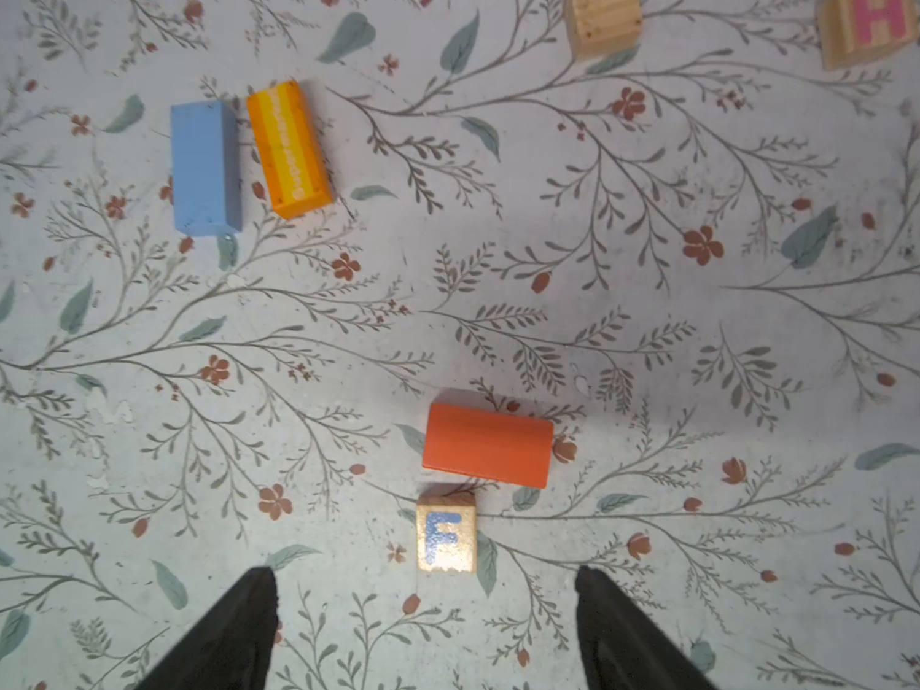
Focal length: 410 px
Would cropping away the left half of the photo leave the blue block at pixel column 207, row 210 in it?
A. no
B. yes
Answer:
A.
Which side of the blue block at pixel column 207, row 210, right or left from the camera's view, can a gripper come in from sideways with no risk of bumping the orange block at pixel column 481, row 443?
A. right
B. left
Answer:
B.
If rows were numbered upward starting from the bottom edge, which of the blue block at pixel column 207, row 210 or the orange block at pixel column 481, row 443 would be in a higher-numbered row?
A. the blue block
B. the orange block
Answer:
A.
